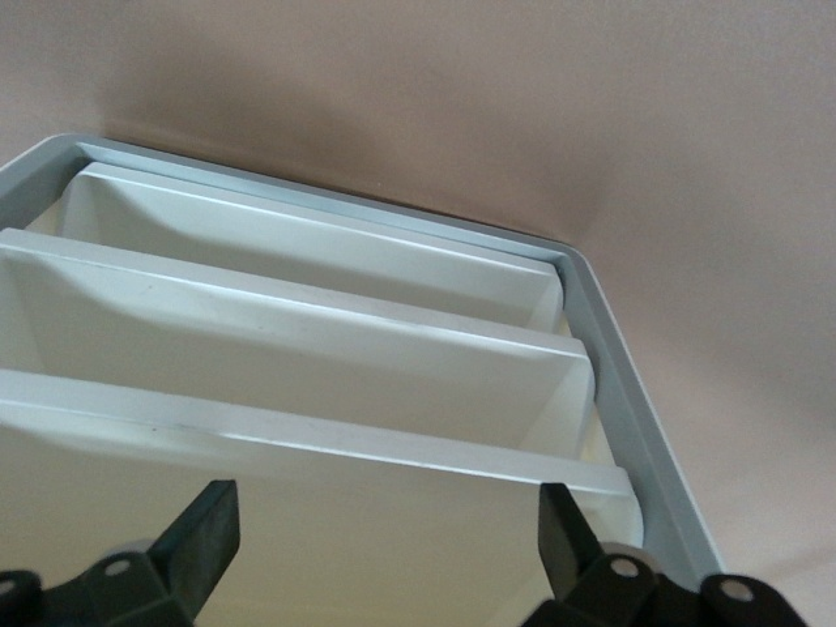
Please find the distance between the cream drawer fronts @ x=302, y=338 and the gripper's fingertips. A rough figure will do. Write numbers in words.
Nine centimetres

